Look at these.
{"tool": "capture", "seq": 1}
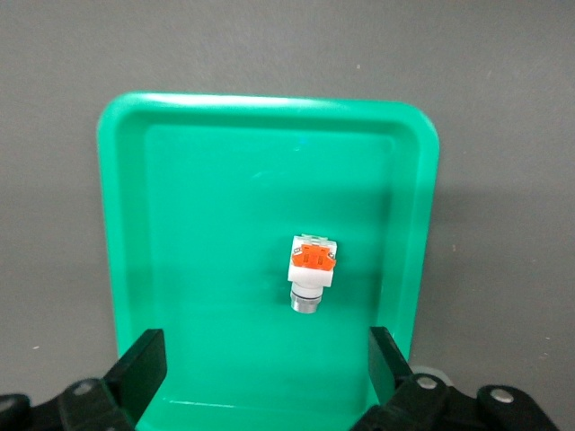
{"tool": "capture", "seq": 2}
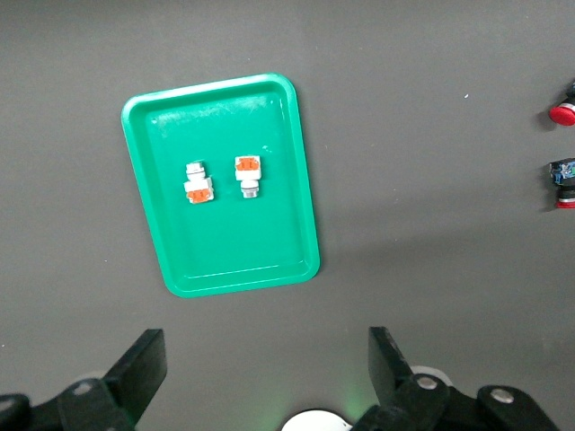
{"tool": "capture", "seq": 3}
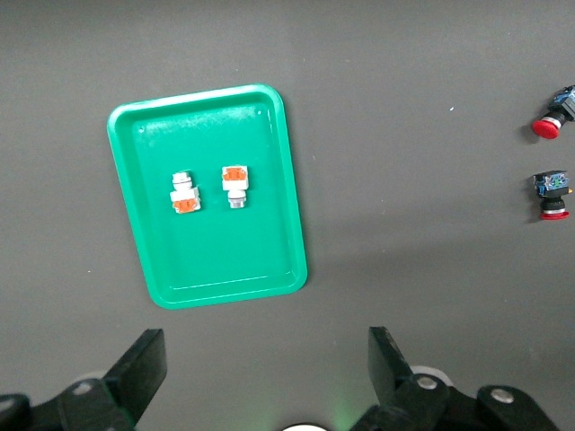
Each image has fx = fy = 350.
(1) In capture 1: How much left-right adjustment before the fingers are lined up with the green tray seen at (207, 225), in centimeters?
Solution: Left 6.3 centimetres.
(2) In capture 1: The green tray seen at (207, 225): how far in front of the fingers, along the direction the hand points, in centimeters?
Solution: 15.1 centimetres.
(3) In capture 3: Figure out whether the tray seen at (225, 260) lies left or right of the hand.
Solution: Left.
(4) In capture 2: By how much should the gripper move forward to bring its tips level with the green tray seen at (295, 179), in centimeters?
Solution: 39.2 centimetres.
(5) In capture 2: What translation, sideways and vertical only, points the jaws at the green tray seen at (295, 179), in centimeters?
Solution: Right 1.9 centimetres, up 9.1 centimetres.
